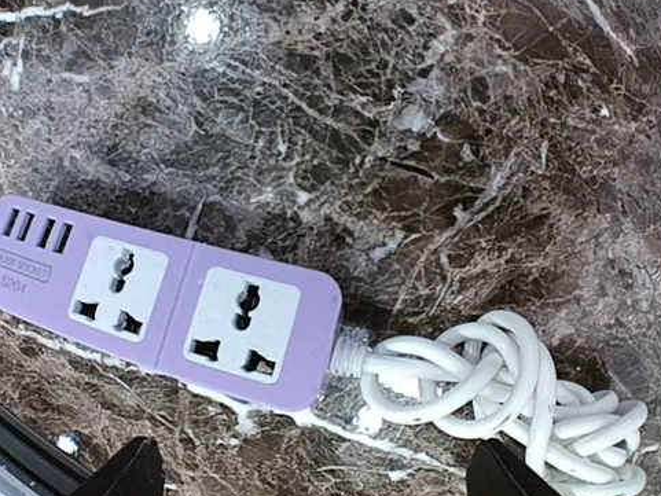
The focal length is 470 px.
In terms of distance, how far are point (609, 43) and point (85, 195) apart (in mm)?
236

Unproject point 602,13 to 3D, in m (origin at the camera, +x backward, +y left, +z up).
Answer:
(-0.150, -0.110, 0.092)

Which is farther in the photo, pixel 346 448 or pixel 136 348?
pixel 346 448

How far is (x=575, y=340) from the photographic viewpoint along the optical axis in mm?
179

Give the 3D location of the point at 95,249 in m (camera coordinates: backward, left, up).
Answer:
(-0.164, 0.089, -0.001)

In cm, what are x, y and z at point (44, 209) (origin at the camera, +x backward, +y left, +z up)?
(-17.1, 11.8, 1.5)

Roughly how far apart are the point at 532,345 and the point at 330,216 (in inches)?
3.53

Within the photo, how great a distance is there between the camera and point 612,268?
0.171 m

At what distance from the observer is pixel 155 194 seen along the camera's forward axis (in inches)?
7.53

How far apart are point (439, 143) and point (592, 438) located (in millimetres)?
126

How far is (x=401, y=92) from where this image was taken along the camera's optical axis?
0.555 ft

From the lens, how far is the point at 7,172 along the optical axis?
20.1 centimetres

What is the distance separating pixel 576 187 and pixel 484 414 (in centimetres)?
9.4

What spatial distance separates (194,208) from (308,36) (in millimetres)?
84

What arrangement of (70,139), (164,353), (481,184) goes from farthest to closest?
(70,139), (481,184), (164,353)

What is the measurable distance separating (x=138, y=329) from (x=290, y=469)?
10.5 centimetres

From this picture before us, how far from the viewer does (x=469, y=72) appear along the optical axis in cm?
16.4

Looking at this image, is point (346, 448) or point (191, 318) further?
point (346, 448)

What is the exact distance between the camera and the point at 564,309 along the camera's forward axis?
177mm

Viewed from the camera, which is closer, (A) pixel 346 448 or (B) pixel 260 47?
(B) pixel 260 47

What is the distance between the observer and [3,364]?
0.747 ft

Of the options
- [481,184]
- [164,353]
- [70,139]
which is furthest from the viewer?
[70,139]

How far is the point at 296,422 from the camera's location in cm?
20.4
